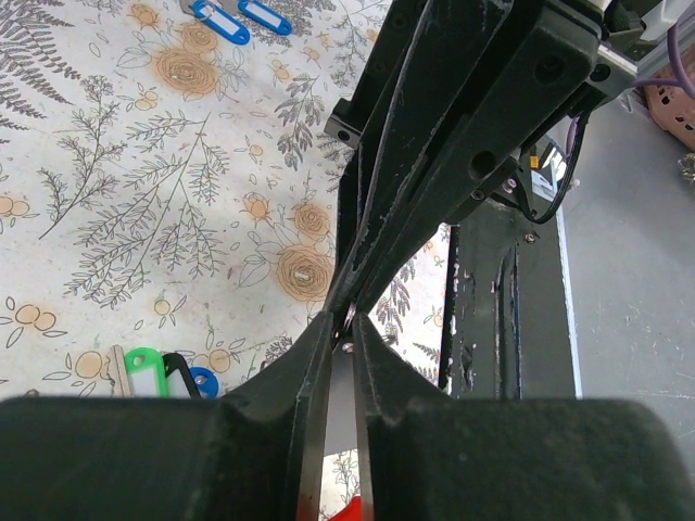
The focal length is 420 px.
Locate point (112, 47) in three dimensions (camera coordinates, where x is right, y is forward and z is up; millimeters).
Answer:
(-160, 281, 147)

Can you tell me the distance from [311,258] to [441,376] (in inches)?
4.64

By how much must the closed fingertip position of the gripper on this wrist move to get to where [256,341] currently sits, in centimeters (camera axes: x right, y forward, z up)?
(-4.9, 9.0, -2.4)

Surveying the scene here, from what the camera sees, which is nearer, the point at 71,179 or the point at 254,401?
the point at 254,401

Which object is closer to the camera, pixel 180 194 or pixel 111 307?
pixel 111 307

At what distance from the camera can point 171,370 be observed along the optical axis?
0.694 feet

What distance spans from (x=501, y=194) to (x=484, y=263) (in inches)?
3.13

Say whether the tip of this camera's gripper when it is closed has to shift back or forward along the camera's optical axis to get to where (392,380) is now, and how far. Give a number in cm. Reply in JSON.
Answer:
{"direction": "back", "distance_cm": 6.3}

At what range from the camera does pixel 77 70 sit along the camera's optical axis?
0.861ft

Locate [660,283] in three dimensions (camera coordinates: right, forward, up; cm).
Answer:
(34.5, 46.3, -2.0)

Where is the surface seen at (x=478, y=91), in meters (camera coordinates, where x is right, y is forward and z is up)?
(0.036, 0.119, 0.049)

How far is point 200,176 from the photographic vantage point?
26.8 cm

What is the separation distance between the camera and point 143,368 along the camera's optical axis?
206mm

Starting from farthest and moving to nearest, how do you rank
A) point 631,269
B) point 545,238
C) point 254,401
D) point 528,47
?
1. point 631,269
2. point 545,238
3. point 528,47
4. point 254,401

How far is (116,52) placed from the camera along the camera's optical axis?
281mm

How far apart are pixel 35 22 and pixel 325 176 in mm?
206

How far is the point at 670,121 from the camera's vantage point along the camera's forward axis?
0.664 m

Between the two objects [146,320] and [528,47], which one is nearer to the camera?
[528,47]

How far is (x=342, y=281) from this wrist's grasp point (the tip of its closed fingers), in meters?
0.013

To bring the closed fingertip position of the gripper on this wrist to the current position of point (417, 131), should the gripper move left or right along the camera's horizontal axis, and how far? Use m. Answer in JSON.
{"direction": "right", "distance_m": 0.025}

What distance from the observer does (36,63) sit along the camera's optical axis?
0.826 ft

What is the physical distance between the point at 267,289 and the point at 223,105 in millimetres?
143

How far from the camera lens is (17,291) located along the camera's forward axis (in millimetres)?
198

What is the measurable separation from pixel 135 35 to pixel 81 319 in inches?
8.24

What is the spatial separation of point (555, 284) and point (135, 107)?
0.360m

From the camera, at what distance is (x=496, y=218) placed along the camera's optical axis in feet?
1.257

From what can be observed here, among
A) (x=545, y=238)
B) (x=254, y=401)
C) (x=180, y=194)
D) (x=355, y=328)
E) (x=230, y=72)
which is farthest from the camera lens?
(x=545, y=238)
